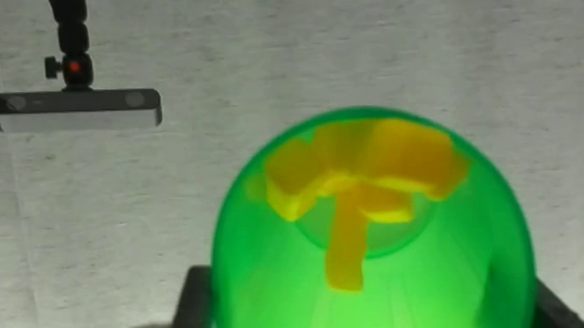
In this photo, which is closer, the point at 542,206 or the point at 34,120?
the point at 34,120

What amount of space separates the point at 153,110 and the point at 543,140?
0.72 m

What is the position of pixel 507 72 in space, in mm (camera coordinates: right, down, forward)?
(333, -141, 1066)

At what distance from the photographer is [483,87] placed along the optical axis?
1.06 m

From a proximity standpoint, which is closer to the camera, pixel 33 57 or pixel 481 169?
pixel 481 169

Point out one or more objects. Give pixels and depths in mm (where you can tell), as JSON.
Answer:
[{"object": "chips", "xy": [409, 153], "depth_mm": 161}, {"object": "translucent green cup", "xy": [400, 308]}]

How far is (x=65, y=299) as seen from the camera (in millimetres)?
933

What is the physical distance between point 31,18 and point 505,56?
0.71m

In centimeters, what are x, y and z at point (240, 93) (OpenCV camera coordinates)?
(-7.9, -10.6, 97.5)

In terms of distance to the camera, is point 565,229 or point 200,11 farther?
point 565,229

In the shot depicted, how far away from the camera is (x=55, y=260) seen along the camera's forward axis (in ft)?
3.04

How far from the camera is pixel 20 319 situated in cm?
92.2

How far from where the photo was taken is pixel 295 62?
0.99 m

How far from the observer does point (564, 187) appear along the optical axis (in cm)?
110.2

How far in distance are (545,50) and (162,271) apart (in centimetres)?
68.8

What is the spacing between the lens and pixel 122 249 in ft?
3.10

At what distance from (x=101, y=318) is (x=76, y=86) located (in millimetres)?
463

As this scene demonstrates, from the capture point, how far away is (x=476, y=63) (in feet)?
3.46
